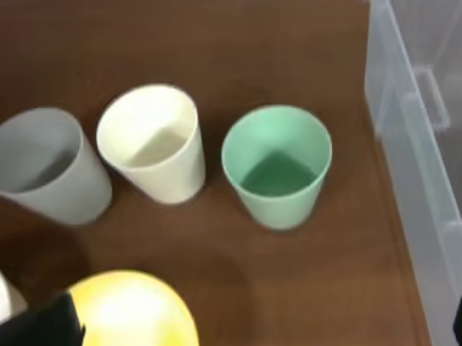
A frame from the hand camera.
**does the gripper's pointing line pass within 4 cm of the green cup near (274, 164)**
No

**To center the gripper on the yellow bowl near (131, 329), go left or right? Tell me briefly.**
Left, I think.

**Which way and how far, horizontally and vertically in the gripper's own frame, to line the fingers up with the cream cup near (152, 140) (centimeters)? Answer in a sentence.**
It's 10.7 cm to the left and 5.8 cm down in the gripper's frame.

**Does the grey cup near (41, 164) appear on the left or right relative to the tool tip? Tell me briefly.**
Easy: left.

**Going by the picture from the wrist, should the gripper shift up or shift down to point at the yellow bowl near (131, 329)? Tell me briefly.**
The gripper should go down.

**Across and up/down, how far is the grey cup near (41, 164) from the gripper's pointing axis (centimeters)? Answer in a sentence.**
It's 20.1 cm to the left and 7.2 cm down in the gripper's frame.

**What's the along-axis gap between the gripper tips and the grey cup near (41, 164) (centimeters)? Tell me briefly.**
24.0 cm ahead.

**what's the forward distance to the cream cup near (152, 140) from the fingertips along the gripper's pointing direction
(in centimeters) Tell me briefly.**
26.0 cm more.

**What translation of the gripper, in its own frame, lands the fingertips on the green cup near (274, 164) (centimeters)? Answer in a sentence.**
Go 0.2 cm to the right, 7.5 cm down and 24.5 cm forward.

